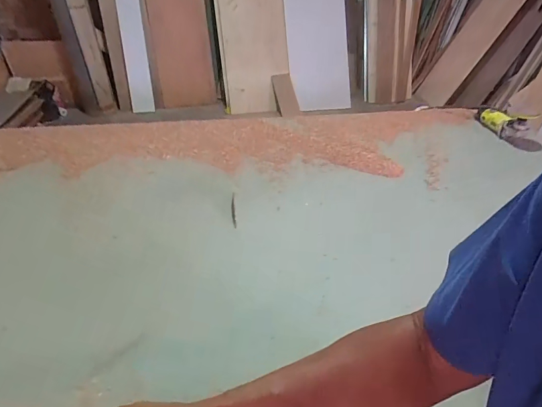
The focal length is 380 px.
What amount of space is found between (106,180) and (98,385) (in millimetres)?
570

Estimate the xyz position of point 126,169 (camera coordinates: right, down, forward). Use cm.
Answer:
(-42.3, -10.1, 115.8)

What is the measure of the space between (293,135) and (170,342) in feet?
2.763

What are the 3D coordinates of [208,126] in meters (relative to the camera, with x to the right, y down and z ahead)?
(-0.217, -0.272, 1.356)

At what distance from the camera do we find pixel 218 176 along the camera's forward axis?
111.2 cm

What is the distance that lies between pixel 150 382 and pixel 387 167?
859 mm

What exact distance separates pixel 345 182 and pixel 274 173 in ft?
0.693

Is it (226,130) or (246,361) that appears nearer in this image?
(246,361)

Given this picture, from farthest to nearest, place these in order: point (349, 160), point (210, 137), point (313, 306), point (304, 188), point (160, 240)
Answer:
point (210, 137) > point (349, 160) > point (304, 188) > point (160, 240) > point (313, 306)

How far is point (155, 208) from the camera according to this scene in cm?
97.4

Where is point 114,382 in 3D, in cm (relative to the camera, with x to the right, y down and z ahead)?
(-24.0, 27.7, 60.7)

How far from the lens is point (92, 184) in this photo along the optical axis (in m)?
1.004

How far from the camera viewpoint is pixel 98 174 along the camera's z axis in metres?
1.055

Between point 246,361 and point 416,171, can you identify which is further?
point 416,171

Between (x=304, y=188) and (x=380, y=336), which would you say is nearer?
(x=380, y=336)

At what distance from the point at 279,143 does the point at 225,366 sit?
79.7 centimetres

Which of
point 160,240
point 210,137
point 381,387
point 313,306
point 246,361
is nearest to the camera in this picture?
point 381,387

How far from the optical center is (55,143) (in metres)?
1.300

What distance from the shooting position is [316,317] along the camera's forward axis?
2.331 feet

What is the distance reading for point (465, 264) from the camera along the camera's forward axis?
34.3 centimetres

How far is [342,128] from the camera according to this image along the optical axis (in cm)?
131.4

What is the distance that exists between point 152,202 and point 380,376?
2.541ft

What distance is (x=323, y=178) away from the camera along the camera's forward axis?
1.107 metres
